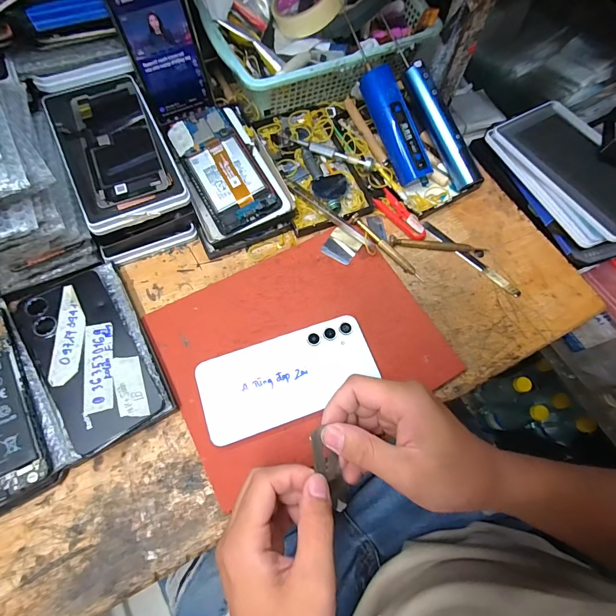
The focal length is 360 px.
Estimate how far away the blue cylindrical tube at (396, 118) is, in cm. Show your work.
Opposite edges: (370, 68), (419, 181)
True size across the view ≈ 14.1 cm
Apparent size = √((419 − 370)² + (181 − 68)²) = 123 px
Distance = focal length × true size ÷ apparent size = 360 × 14.1 ÷ 123 = 41.3 cm
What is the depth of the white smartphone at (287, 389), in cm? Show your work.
Opposite edges: (202, 408), (371, 351)
True size across the view ≈ 16.4 cm
Apparent size = √((371 − 202)² + (408 − 351)²) = 178 px
Distance = focal length × true size ÷ apparent size = 360 × 16.4 ÷ 178 = 33.2 cm
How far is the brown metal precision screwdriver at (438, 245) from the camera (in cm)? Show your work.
Opposite edges: (389, 239), (487, 251)
True size across the view ≈ 11.0 cm
Apparent size = √((487 − 389)² + (251 − 239)²) = 99 px
Distance = focal length × true size ÷ apparent size = 360 × 11.0 ÷ 99 = 40.0 cm
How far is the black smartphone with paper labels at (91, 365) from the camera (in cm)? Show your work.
Opposite edges: (46, 284), (105, 448)
True size across the view ≈ 15.4 cm
Apparent size = √((105 − 46)² + (448 − 284)²) = 174 px
Distance = focal length × true size ÷ apparent size = 360 × 15.4 ÷ 174 = 31.9 cm
